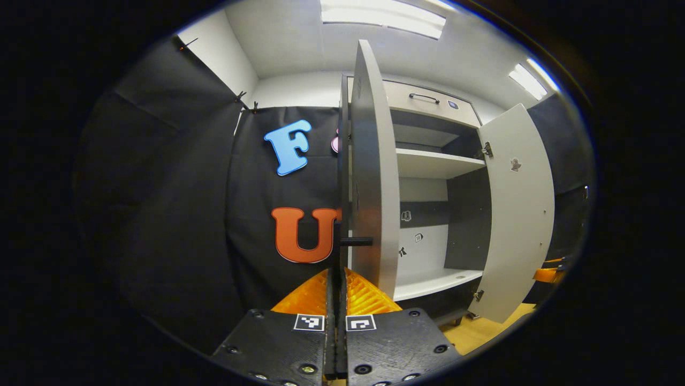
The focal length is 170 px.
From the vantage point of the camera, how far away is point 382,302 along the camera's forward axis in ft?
0.273

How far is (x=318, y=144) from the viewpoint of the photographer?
85.6 centimetres

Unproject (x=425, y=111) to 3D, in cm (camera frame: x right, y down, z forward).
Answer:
(25.3, -28.7, 41.2)

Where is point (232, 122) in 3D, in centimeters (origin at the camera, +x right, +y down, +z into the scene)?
(-55.6, -42.1, 66.9)

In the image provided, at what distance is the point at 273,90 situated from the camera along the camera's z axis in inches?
51.04

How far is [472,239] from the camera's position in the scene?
50.3cm

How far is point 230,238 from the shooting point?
2.195 feet

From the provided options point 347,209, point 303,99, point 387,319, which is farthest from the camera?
point 303,99

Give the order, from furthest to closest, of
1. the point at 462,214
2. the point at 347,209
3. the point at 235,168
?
the point at 235,168, the point at 462,214, the point at 347,209

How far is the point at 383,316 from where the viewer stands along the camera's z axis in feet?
0.210

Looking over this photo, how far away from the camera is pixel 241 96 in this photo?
68.4 cm

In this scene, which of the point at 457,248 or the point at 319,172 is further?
the point at 319,172

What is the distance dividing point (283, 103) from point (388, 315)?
5.480 ft

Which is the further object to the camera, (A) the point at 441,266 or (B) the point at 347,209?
(A) the point at 441,266

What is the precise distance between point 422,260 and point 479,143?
60.7 cm

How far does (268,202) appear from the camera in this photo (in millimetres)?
771

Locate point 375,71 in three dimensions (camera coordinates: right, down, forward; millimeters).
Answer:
(42, -171, 153)

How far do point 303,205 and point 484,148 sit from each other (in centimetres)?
80.7

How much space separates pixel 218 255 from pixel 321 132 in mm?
861

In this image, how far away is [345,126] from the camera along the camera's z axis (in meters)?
0.369

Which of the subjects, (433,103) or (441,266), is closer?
(433,103)

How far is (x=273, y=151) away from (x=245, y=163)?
0.162 m

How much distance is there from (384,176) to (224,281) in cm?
82.1
